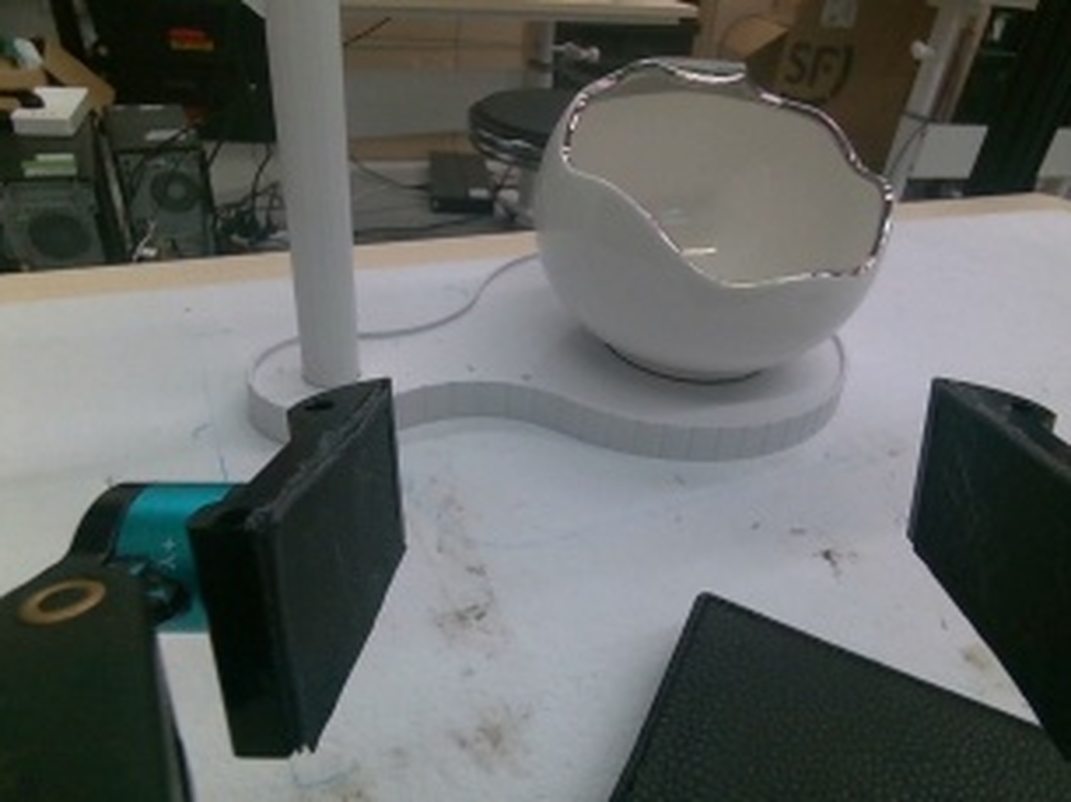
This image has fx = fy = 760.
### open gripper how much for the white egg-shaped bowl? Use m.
0.12 m

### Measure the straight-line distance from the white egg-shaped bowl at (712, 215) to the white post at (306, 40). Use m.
0.20 m

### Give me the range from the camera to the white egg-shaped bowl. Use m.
0.35 m

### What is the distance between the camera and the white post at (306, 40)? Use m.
0.20 m

